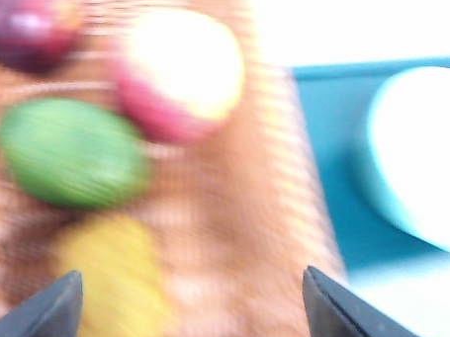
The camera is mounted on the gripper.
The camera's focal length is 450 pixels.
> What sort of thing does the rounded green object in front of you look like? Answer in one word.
Fruit
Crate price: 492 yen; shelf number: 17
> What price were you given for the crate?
492 yen
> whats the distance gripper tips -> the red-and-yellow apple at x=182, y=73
My estimate: 13.8 centimeters.
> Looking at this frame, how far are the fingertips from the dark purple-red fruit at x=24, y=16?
Around 18.8 centimeters to the dark purple-red fruit at x=24, y=16.
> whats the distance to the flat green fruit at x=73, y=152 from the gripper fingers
My estimate: 12.5 centimeters.
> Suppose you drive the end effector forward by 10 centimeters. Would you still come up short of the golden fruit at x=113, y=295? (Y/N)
N
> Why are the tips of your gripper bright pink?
The tips of my gripper aren't pink; they are dark grey or black.
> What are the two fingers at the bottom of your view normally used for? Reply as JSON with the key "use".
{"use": "gripping objects"}
